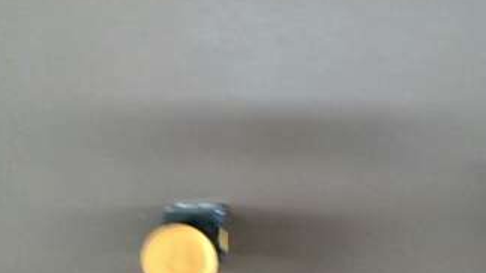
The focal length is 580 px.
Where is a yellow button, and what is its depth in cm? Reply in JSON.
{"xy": [177, 257], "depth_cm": 30.4}
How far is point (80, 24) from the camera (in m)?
0.378
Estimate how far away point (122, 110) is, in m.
0.380
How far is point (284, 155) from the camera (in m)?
0.379
